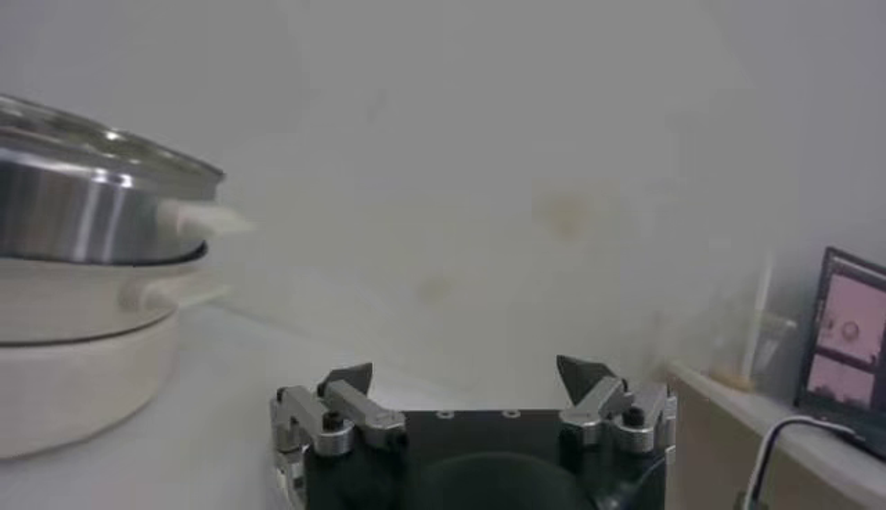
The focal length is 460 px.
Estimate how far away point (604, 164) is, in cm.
71.1
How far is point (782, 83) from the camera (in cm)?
71.4
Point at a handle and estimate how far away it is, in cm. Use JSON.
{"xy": [195, 221], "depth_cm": 33.4}
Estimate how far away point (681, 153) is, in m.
0.717
